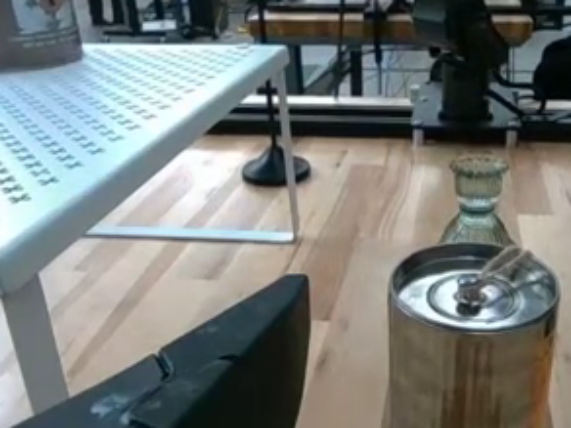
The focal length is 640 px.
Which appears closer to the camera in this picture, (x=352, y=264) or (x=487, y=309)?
(x=487, y=309)

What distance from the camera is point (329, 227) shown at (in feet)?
1.67

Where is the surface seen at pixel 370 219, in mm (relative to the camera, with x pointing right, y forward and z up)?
(70, 516, -5)

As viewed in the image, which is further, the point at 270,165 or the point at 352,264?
the point at 270,165

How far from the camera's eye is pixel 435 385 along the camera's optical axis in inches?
10.42

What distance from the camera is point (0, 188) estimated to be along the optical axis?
241 mm

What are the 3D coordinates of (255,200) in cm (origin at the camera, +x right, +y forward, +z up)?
(-2.4, 56.9, 1.2)

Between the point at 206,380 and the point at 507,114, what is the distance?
0.70 metres

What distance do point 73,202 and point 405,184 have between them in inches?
15.31

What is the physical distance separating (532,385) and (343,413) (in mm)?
103

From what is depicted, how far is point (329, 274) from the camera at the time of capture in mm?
447

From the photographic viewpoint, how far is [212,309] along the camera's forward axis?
424 millimetres

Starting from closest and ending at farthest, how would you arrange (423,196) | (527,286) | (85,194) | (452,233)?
(85,194), (527,286), (452,233), (423,196)

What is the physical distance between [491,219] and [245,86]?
0.18 meters

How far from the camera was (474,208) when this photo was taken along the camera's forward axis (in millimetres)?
413

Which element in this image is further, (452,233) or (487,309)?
(452,233)

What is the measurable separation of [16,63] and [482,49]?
0.46 meters

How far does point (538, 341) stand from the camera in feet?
0.83

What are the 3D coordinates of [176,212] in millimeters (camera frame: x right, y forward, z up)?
(-88, 563, 2)

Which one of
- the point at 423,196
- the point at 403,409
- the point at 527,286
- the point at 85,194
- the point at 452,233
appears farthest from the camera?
the point at 423,196

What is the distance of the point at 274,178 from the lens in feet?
2.00

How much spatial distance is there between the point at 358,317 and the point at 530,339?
0.16m

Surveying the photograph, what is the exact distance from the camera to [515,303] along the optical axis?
25.5 centimetres
